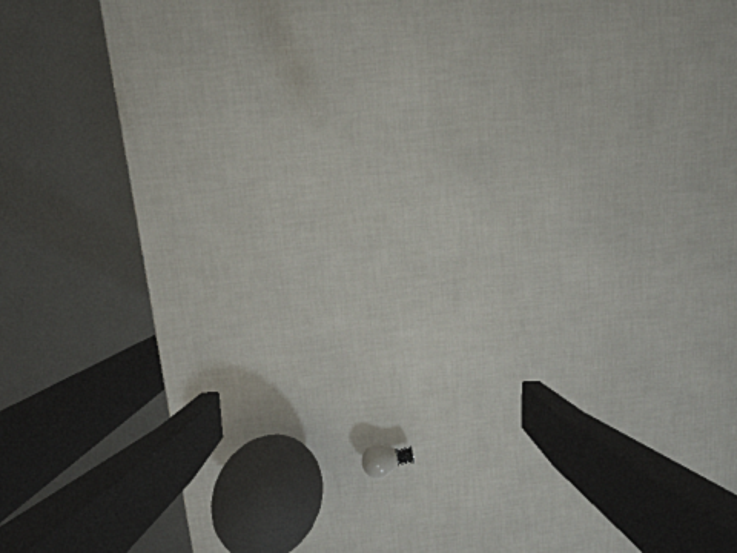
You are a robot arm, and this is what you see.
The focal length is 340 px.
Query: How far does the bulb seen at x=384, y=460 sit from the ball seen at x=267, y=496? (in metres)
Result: approximately 0.080 metres
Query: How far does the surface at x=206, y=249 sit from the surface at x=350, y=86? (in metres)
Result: approximately 0.143 metres
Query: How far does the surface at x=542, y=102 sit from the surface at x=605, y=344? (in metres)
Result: approximately 0.178 metres
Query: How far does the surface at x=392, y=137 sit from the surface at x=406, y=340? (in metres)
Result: approximately 0.139 metres
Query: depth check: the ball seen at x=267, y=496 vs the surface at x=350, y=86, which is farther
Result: the surface at x=350, y=86
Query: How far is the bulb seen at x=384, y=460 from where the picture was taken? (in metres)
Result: approximately 0.231 metres
